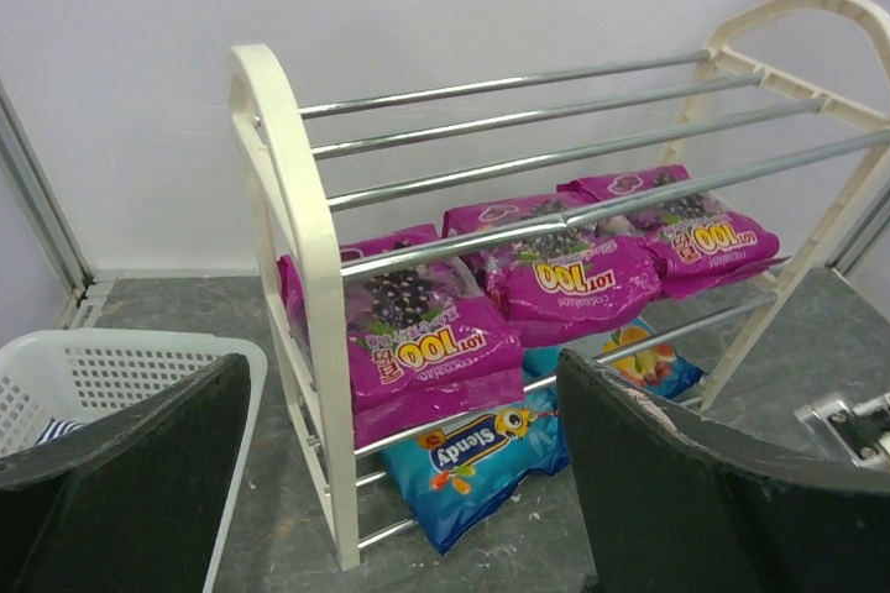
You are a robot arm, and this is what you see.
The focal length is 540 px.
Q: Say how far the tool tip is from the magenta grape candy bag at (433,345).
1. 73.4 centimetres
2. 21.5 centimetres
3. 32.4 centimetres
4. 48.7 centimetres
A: 2. 21.5 centimetres
